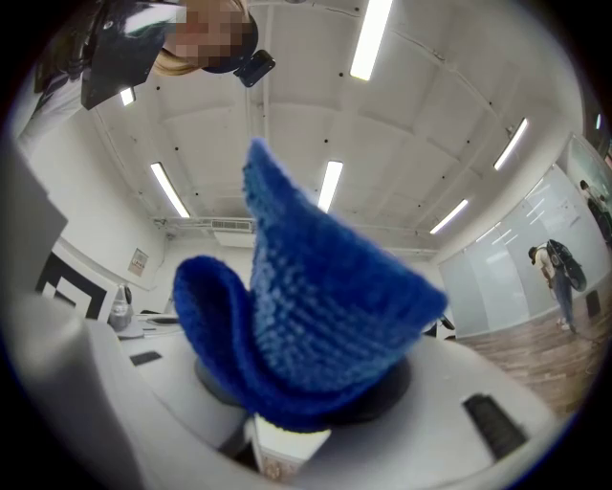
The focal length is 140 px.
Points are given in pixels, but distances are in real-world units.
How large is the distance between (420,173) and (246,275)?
484.0 cm

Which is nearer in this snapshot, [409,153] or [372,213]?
[409,153]

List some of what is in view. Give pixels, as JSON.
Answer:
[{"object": "blue cloth", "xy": [316, 317]}]

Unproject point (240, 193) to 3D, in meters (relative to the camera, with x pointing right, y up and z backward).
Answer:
(-1.465, 1.149, -2.919)

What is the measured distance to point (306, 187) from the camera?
304.1 centimetres

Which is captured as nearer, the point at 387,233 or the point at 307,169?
the point at 307,169

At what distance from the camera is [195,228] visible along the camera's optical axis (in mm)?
3289

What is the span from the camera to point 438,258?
3787mm

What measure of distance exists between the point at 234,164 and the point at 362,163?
2.50 metres

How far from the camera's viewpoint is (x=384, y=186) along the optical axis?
120.06 inches

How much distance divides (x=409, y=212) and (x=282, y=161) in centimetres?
383.2

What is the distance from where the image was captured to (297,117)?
182.4 centimetres

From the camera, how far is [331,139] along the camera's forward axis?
2166 millimetres

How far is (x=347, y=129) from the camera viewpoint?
2015 mm

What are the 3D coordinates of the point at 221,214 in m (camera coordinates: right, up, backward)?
(-2.249, 0.814, -3.427)

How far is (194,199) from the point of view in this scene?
2916 mm

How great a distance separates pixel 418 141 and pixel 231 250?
197.38 inches
